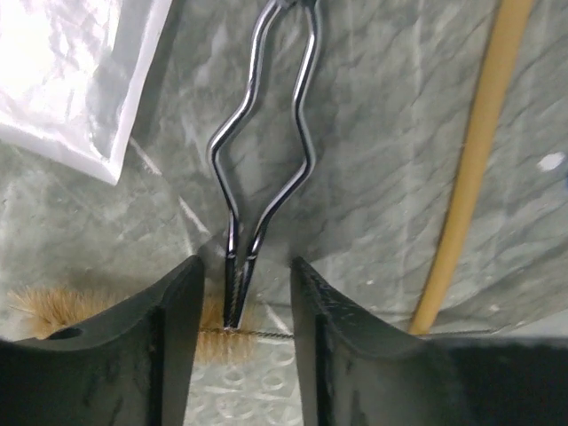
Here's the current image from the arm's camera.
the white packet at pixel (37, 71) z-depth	0.104 m.
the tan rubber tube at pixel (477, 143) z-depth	0.127 m.
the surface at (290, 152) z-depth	0.127 m.
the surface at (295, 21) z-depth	0.107 m.
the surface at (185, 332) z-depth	0.106 m.
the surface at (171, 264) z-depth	0.150 m.
